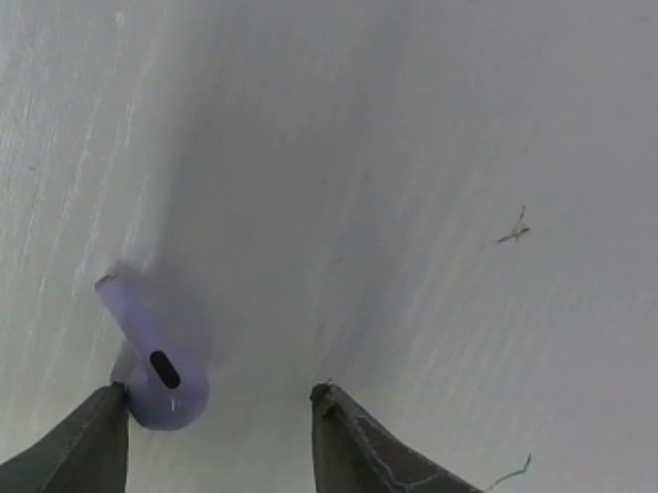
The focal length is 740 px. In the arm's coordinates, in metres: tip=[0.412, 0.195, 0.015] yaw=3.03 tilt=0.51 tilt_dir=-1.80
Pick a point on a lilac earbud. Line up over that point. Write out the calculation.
Lilac earbud: at (167, 380)
Where the gripper would land: (218, 390)
Offset right in the picture: about -0.010 m
Offset up in the picture: about 0.004 m
Picture right, in the arm's axes = (cos(yaw), sin(yaw)) = (cos(3.03), sin(3.03)) = (-0.994, 0.111)
Picture up, in the arm's axes = (-sin(yaw), cos(yaw)) = (-0.111, -0.994)
Move = offset right * picture right + offset up * picture up = -0.010 * (-0.994, 0.111) + 0.004 * (-0.111, -0.994) = (0.009, -0.005) m
Target = tip + move = (0.412, 0.195) + (0.009, -0.005) = (0.421, 0.190) m
Length of the move = sqrt(0.009^2 + (-0.005)^2) = 0.010 m
Lined up already (within 0.02 m)? 0.010 < 0.02, so yes
